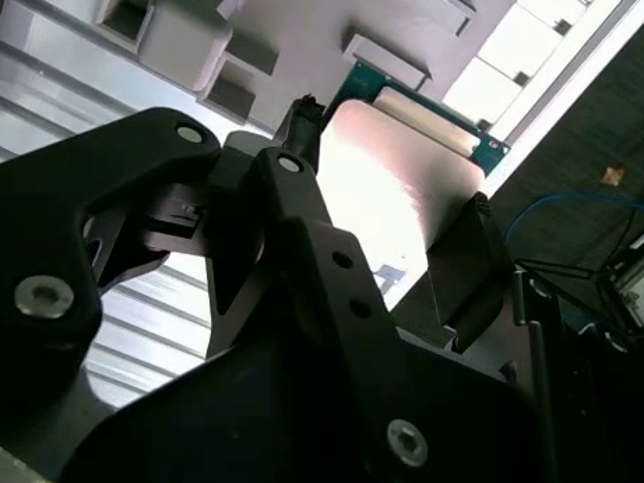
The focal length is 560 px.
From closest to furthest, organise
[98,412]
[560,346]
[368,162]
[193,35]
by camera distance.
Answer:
[98,412]
[560,346]
[368,162]
[193,35]

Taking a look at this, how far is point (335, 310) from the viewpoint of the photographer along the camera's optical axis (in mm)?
77

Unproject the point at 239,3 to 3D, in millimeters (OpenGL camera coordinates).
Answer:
(-49, 141, -322)

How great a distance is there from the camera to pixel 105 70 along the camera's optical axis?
35.9 centimetres

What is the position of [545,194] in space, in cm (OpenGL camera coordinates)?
(54.5, 11.4, -133.1)

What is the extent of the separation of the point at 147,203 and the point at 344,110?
2.62 inches

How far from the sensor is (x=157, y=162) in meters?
0.10

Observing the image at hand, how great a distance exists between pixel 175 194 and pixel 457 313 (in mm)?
72

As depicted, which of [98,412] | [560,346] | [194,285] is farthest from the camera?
[194,285]

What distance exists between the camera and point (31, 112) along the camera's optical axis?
0.38 m

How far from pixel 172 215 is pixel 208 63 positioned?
0.12 meters

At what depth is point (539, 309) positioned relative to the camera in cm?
11.0

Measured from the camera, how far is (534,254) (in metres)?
1.44

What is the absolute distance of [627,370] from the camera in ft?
0.35

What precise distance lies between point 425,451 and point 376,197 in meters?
0.09

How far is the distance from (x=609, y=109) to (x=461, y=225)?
124.2 cm

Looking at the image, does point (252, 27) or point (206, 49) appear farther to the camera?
point (252, 27)

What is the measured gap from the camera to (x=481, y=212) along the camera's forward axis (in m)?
0.14

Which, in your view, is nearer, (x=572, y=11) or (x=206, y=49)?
(x=206, y=49)

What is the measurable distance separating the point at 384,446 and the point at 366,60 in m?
0.31

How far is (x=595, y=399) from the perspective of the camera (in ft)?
0.29

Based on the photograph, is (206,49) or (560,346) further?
(206,49)

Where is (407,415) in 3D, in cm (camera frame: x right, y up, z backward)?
(1.0, -2.1, -6.8)
